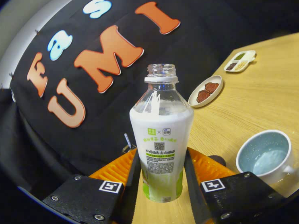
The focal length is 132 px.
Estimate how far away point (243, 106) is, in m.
0.316
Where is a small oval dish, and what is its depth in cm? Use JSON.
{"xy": [206, 91], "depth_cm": 51.3}
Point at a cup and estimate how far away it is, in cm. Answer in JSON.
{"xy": [265, 155], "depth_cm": 11.6}
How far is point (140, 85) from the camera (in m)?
0.662
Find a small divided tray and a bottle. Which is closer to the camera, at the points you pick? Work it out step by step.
Small divided tray: at (240, 60), depth ≈ 48.4 cm
Bottle: at (161, 134), depth ≈ 9.8 cm
Depths: 9.8 < 48.4
Closer to the camera: bottle
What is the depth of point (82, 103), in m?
0.643
